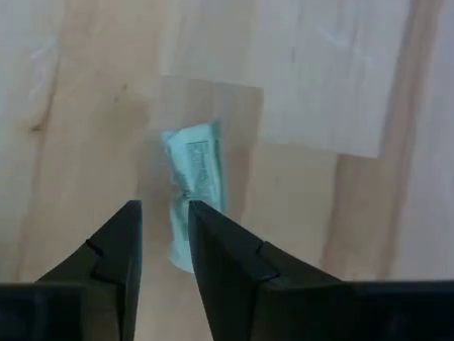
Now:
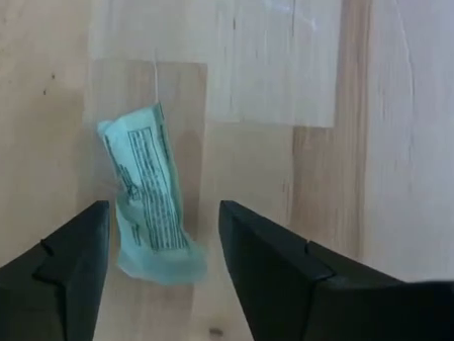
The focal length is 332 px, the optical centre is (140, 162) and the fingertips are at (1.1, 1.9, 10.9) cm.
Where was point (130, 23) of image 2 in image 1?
[198, 47]
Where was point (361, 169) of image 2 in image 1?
[400, 199]
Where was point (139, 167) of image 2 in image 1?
[194, 175]
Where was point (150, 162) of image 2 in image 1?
[204, 172]
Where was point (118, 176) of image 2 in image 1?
[175, 181]
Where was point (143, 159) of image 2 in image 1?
[198, 168]
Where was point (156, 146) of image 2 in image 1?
[211, 158]
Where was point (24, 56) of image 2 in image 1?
[102, 67]
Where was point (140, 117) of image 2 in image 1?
[199, 132]
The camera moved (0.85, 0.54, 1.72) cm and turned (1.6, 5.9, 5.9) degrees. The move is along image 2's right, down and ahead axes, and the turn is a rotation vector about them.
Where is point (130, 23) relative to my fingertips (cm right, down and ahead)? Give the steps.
In image 1: (198, 47)
Lens distortion: small
With the camera's turn undone = (198, 47) rotated by (-1.6, -5.9, -5.9) degrees = (152, 55)
Disparity in y = 55 − 23 = 32 px
Pixels from centre = 55 − 162 = -107 px
Depth = (focal length × move down − pixels from centre × move ahead) / disparity = (332 × 0.54 − (-107) × 1.72) / 32 = (179.28 − (-184.04)) / 32 = 363.32 / 32 = 11.4 cm
Right of the camera = (x − centre x) × depth / focal length = (130 − 140) × 11.4 / 332 = -0.3 cm
Down from the camera = (y − centre y) × depth / focal length = (23 − 162) × 11.4 / 332 = -4.8 cm
Offset = (right, down, depth) − fingertips = (-0.3, -4.8, 11.4) − (1.1, 1.9, 10.9) = (-1.4, -6.7, 0.5) cm
If I closed now, would that point be between the fingertips? no
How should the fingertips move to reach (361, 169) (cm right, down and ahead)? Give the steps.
In image 1: (400, 199)
Lens distortion: small
With the camera's turn undone = (400, 199) rotated by (-1.6, -5.9, -5.9) degrees = (352, 182)
Disparity in y = 182 − 169 = 13 px
Pixels from centre = 182 − 162 = 20 px
Depth = (focal length × move down − pixels from centre × move ahead) / disparity = (332 × 0.54 − 20 × 1.72) / 13 = (179.28 − 34.4) / 13 = 144.88 / 13 = 11.1 cm
Right of the camera = (x − centre x) × depth / focal length = (361 − 140) × 11.1 / 332 = 7.4 cm
Down from the camera = (y − centre y) × depth / focal length = (169 − 162) × 11.1 / 332 = 0.2 cm
Offset = (right, down, depth) − fingertips = (7.4, 0.2, 11.1) − (1.1, 1.9, 10.9) = (6.3, -1.7, 0.2) cm
If I closed now, would that point be between the fingertips? no
